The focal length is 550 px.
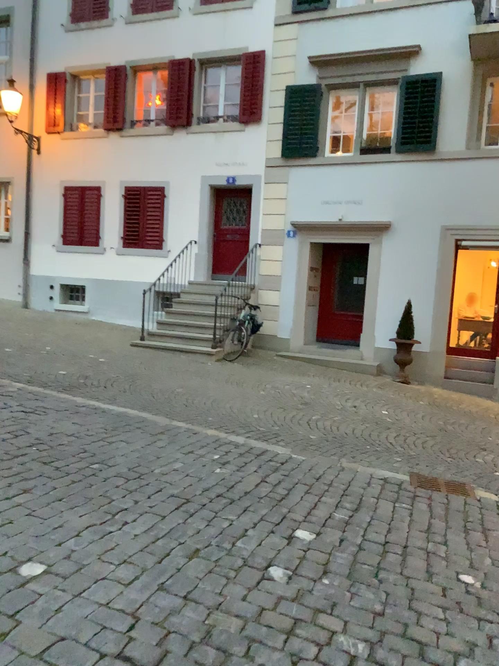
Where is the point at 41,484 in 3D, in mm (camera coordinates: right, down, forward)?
(-1326, 1013, 3533)

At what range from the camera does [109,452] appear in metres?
4.39

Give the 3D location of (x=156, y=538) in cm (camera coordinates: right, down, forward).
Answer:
(-50, 116, 300)

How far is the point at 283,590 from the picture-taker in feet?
8.63

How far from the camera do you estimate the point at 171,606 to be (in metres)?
2.36

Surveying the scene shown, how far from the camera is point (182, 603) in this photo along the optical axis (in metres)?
2.39

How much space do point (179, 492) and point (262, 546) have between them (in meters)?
0.89

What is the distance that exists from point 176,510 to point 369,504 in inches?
58.9

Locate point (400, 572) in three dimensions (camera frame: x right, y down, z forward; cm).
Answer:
(83, 135, 301)

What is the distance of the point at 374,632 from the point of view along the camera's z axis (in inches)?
94.6

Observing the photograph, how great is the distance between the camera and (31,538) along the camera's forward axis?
2.79 meters

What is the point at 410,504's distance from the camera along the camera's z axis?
4.22m

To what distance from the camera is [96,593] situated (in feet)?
7.79

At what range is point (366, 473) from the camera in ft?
16.1
